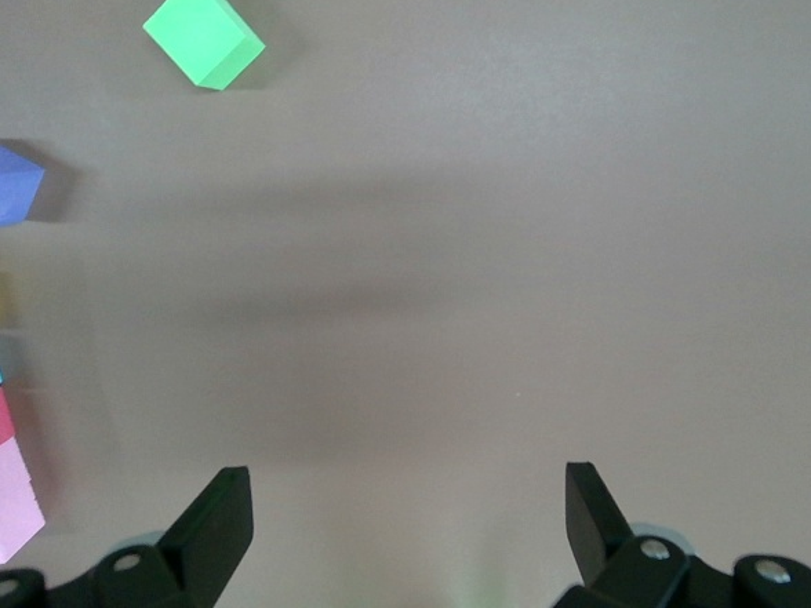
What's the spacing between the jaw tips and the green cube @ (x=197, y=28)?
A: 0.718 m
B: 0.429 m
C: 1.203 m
B
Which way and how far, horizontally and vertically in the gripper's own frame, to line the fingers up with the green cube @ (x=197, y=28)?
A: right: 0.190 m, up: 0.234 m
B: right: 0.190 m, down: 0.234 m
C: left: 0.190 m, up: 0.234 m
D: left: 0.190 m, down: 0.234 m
C
